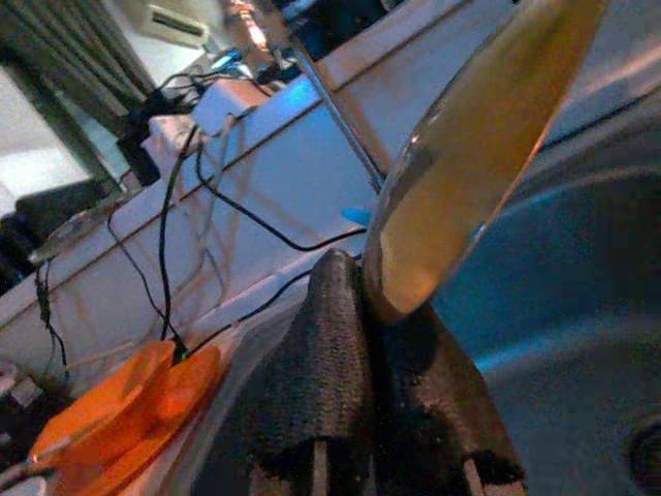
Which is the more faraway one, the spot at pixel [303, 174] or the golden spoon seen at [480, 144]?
the spot at pixel [303, 174]
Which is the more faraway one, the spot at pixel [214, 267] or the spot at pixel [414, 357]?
the spot at pixel [214, 267]
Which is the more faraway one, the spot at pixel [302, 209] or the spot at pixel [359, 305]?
the spot at pixel [302, 209]
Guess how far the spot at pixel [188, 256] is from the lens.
59.5 cm
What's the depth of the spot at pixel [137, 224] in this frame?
57.8 cm
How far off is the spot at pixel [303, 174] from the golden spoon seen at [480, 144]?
48.2 cm
